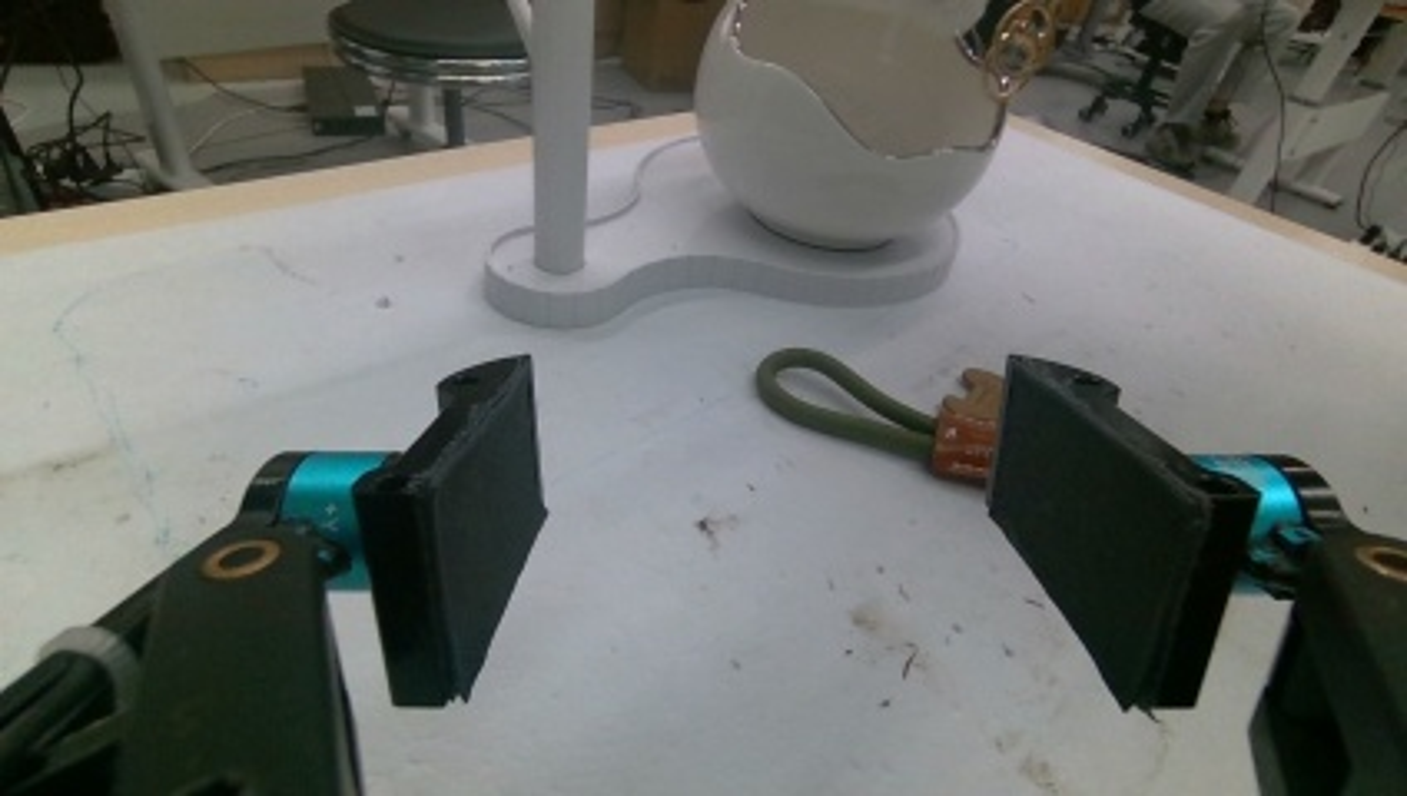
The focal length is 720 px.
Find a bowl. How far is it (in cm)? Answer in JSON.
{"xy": [847, 134], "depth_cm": 27.1}
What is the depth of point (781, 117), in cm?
27.8
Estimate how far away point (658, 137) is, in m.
0.458
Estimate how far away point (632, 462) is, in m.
0.228
